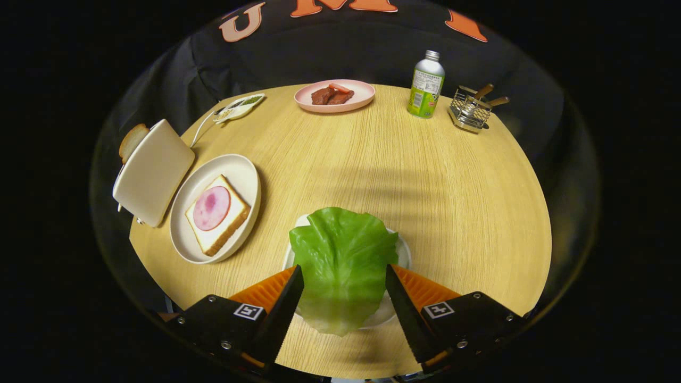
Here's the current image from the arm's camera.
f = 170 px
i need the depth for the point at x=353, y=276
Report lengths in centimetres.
about 13.5 cm
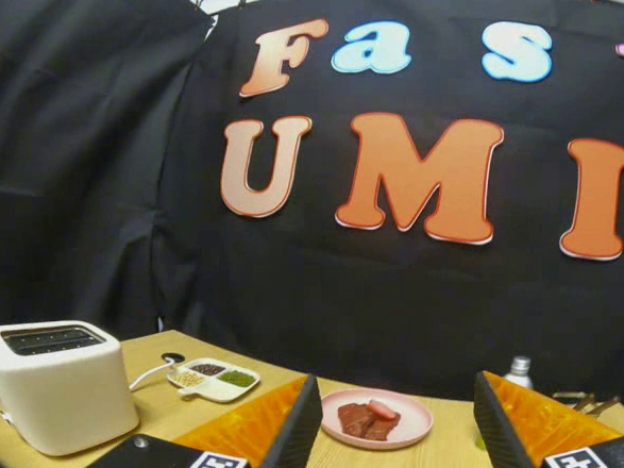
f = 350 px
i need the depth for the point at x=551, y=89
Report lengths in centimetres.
about 63.9 cm
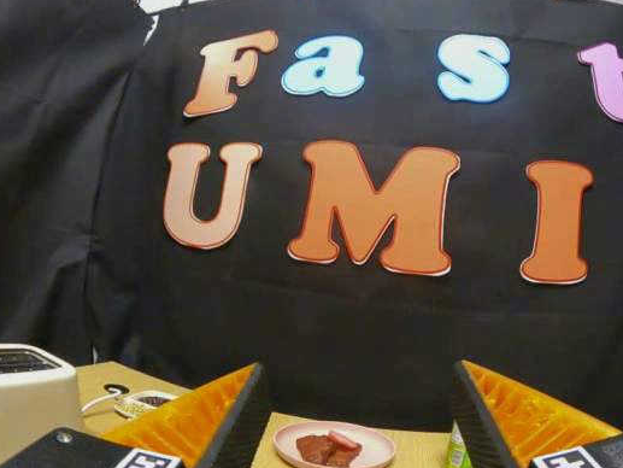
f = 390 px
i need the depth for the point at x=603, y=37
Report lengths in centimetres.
about 80.2 cm
